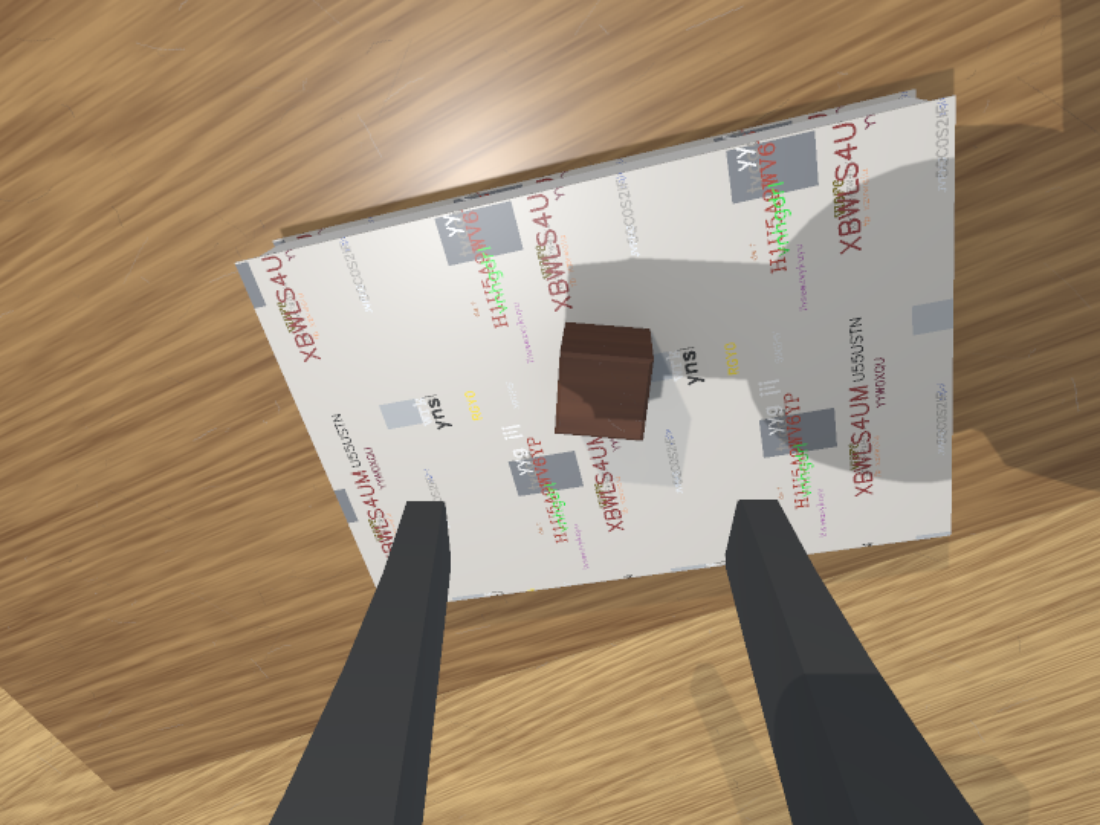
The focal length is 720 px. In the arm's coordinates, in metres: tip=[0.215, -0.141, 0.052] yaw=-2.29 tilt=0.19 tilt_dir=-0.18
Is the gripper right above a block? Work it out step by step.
Block: pixel (604, 381)
Spot straight below the gripper: (597, 376)
Error right in the picture ≈ 0.001 m
Error up in the picture ≈ -0.002 m
Picture right, in the arm's axes = (cos(yaw), sin(yaw)) = (cos(-2.29), sin(-2.29)) = (-0.659, -0.752)
Picture up, in the arm's axes = (-sin(yaw), cos(yaw)) = (0.752, -0.659)
Move = error right * picture right + error up * picture up = 0.001 * (-0.659, -0.752) + (-0.002) * (0.752, -0.659) = (-0.002, 0.001) m
Target = tip + move = (0.215, -0.141) + (-0.002, 0.001) = (0.213, -0.140) m
Length of the move = sqrt((-0.002)^2 + 0.001^2) = 0.002 m
Lined up (within 0.02 m)? 0.002 < 0.02, so yes
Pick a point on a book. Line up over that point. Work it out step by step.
Book: pixel (735, 306)
Spot straight below the gripper: (597, 376)
Error right in the picture ≈ 0.038 m
Error up in the picture ≈ 0.012 m
Picture right, in the arm's axes = (cos(yaw), sin(yaw)) = (cos(-2.29), sin(-2.29)) = (-0.659, -0.752)
Picture up, in the arm's axes = (-sin(yaw), cos(yaw)) = (0.752, -0.659)
Move = error right * picture right + error up * picture up = 0.038 * (-0.659, -0.752) + 0.012 * (0.752, -0.659) = (-0.016, -0.036) m
Target = tip + move = (0.215, -0.141) + (-0.016, -0.036) = (0.199, -0.177) m
Length of the move = sqrt((-0.016)^2 + (-0.036)^2) = 0.039 m
Lined up before moving (within 0.02 m)? 0.039 >= 0.02, so no
